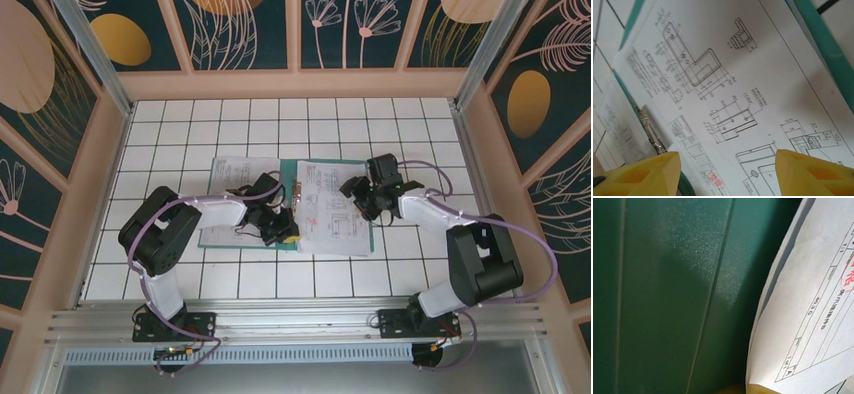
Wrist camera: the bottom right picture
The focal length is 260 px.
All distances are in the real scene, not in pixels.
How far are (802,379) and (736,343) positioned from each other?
71mm

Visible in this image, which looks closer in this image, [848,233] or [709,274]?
[709,274]

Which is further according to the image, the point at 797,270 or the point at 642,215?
the point at 797,270

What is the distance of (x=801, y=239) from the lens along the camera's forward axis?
69mm

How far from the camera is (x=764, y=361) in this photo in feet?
0.303

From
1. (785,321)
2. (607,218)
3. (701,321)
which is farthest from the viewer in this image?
(785,321)

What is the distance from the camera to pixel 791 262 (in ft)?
0.236

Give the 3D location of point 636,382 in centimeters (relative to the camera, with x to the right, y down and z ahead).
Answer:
(-2.1, 2.1, 6.3)

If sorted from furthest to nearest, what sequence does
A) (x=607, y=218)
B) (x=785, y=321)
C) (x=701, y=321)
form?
(x=785, y=321) > (x=701, y=321) > (x=607, y=218)

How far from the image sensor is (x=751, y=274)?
67 mm

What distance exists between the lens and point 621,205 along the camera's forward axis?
0.041m

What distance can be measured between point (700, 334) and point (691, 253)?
0.080 ft

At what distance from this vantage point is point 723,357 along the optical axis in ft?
0.263

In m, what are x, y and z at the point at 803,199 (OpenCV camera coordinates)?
(0.019, -0.023, 0.060)

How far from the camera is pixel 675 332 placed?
62 mm

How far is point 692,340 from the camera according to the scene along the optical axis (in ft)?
0.220

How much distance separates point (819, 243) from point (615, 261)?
5.7cm

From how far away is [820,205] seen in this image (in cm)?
6.5

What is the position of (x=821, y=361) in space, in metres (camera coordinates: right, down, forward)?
(0.054, 0.036, 0.136)

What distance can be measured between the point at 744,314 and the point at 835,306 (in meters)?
0.051

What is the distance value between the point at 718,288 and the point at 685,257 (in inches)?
0.55

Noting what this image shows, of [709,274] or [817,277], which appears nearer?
[709,274]

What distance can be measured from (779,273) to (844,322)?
0.241ft
